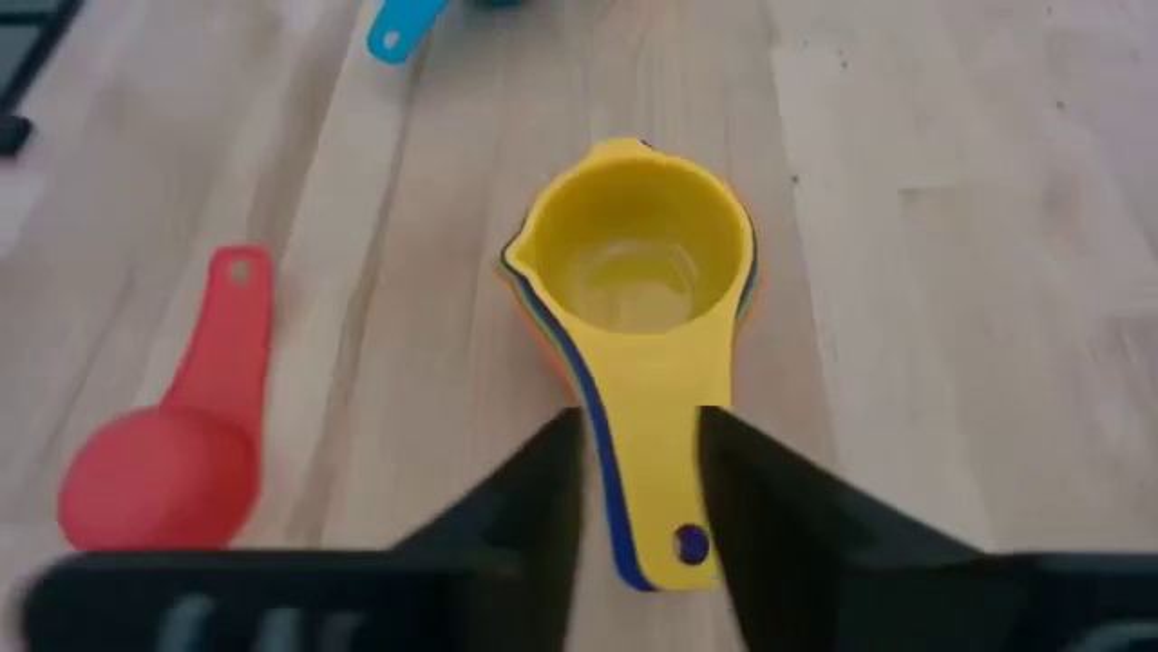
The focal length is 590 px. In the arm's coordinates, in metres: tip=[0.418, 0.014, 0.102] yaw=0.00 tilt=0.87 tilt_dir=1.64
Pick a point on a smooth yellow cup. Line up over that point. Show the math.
Smooth yellow cup: at (628, 256)
Where the gripper would land: (637, 495)
Error right in the picture ~ 0.001 m
Error up in the picture ~ 0.094 m
Picture right, in the arm's axes = (cos(yaw), sin(yaw)) = (cos(0.00), sin(0.00)) = (1.000, 0.000)
Picture up, in the arm's axes = (-sin(yaw), cos(yaw)) = (0.000, 1.000)
Move = error right * picture right + error up * picture up = 0.001 * (1.000, 0.000) + 0.094 * (0.000, 1.000) = (0.001, 0.094) m
New position = tip + move = (0.418, 0.014) + (0.001, 0.094) = (0.419, 0.108) m
Length of the move = sqrt(0.001**2 + 0.094**2) = 0.094 m
Already lined up (within 0.02 m)? 0.094 >= 0.02, so no
